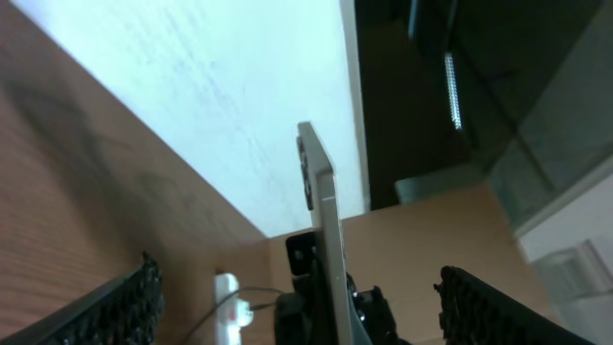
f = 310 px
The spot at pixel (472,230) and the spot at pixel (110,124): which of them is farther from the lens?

The spot at pixel (472,230)

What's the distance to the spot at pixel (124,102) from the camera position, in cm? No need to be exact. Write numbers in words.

Forty-eight centimetres

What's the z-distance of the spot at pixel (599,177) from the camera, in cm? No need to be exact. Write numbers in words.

One hundred twenty-six centimetres

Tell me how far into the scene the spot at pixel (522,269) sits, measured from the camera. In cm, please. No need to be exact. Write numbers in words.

Eighty-five centimetres

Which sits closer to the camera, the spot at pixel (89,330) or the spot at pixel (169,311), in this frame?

The spot at pixel (89,330)

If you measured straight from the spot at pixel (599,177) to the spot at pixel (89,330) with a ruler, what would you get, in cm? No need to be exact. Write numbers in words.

One hundred seventy-two centimetres

